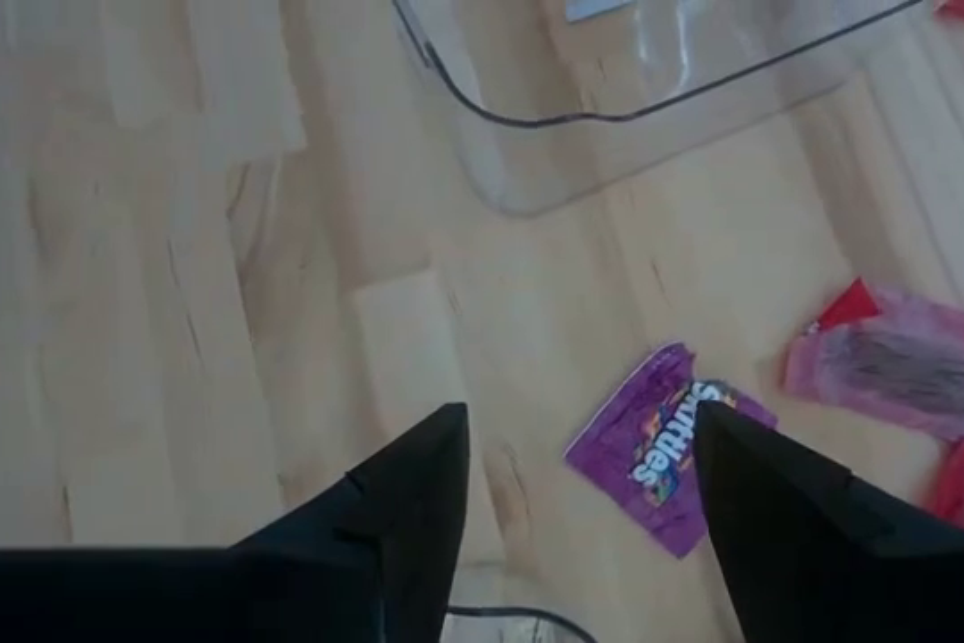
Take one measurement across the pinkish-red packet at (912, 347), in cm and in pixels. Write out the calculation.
Real size ≈ 6.4 cm
Endpoints: (892, 420), (926, 300)
Size in the image = √((926 − 892)² + (420 − 300)²) = 125 px
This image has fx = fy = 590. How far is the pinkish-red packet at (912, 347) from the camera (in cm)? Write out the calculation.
Distance = focal length × real size / size in the image = 590 × 6.4 / 125 = 30.2 cm
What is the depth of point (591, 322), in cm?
28.4
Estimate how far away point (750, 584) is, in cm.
8.2
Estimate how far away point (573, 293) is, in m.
0.287
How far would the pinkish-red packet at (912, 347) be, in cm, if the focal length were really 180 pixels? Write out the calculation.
Distance = focal length × real size / size in the image = 180 × 6.4 / 125 = 9.2 cm
